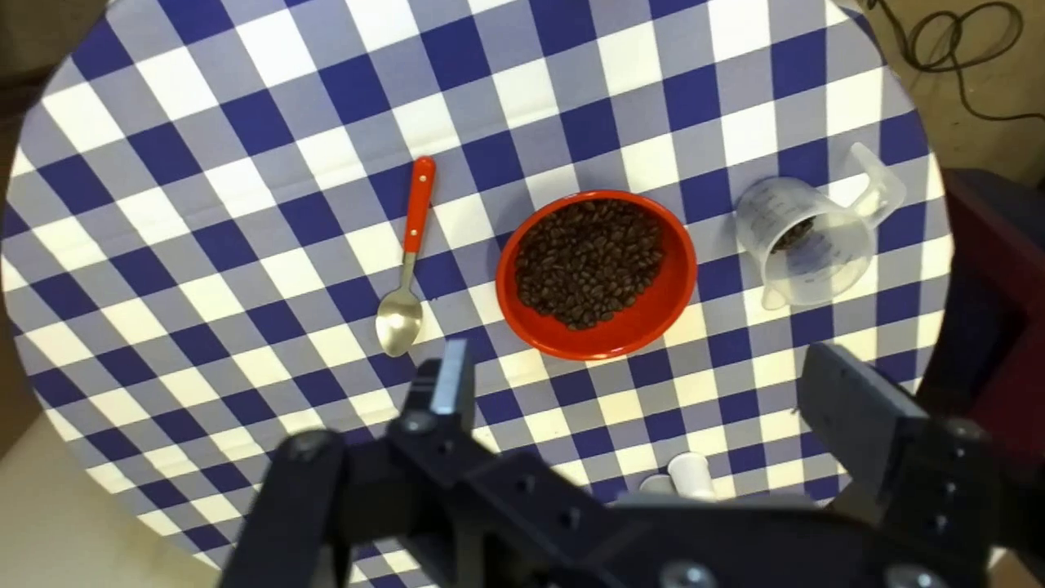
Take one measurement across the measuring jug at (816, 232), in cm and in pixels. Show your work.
True span ≈ 13.1 cm
Edges: (753, 257), (902, 199)
Apparent span = √((902 - 753)² + (257 - 199)²) = 160 px
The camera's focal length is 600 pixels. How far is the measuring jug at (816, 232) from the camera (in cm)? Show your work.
Depth = focal length · true span / apparent span = 600 · 13.1 / 160 = 49.1 cm
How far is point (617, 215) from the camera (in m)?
0.492
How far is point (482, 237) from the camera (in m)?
0.520
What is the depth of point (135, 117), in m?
0.456
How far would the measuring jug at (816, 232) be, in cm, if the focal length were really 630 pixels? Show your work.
Depth = focal length · true span / apparent span = 630 · 13.1 / 160 = 51.6 cm
